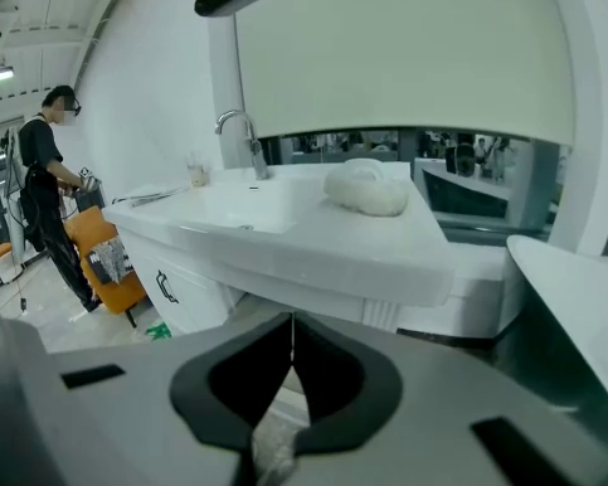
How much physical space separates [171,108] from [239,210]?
731mm

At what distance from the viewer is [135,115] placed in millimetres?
827

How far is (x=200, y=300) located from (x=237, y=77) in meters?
1.012

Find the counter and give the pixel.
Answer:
(306, 233)

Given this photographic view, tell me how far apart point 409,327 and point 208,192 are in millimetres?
1098

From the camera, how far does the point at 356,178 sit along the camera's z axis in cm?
33.1

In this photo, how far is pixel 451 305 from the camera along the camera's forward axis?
68.2cm

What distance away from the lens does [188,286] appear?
0.466m

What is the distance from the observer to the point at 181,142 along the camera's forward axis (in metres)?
0.804

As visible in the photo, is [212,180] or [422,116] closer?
[422,116]

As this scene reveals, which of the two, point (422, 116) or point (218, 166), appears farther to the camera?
point (218, 166)

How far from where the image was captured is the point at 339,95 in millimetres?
622

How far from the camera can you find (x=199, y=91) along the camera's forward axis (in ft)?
2.074

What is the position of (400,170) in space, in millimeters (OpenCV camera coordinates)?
(290, -207, 504)

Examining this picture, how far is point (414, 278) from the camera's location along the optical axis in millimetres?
154

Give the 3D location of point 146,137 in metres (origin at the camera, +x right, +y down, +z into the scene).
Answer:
(-1.021, -0.649, 0.882)

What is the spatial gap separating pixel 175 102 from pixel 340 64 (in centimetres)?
83.2

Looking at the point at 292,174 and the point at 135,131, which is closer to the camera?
the point at 292,174
